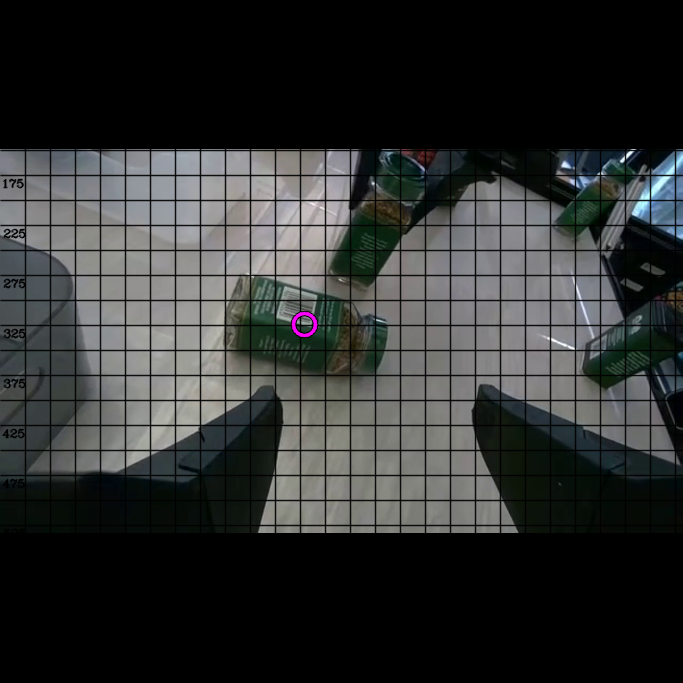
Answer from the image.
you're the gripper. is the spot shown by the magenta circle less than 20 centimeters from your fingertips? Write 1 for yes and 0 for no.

1

